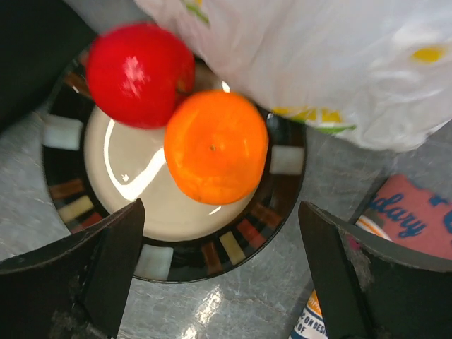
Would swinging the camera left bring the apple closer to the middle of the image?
Yes

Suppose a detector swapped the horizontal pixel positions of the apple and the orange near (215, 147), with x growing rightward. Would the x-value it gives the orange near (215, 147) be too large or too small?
Too small

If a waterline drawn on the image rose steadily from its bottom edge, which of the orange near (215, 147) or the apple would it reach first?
The orange

